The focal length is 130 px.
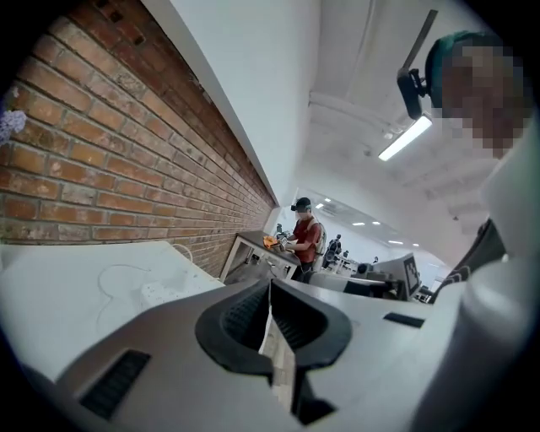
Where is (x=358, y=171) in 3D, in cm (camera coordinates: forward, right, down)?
(269.5, 215.4, -109.7)

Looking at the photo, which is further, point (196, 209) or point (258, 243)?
point (258, 243)

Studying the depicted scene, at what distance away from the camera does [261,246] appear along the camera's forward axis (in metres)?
1.467

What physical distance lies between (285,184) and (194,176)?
1.920m

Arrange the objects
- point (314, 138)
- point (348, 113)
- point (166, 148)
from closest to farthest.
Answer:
point (166, 148)
point (348, 113)
point (314, 138)

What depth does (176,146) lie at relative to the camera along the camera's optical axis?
0.423 m

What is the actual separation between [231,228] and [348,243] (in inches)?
186.86

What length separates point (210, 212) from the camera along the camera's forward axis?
85.4cm

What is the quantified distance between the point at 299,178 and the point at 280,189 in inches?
48.26

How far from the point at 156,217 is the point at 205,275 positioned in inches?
13.50

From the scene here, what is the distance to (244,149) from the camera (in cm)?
82.7

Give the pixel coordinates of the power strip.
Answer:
(158,293)

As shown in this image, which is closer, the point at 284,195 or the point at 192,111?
the point at 192,111

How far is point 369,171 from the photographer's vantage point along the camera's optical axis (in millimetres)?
2612

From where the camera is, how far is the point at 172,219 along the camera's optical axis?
558 mm

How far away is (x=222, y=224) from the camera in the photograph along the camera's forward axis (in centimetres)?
108.7

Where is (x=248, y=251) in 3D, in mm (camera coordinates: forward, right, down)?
(2504, -450, 708)

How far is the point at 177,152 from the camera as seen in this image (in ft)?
1.446
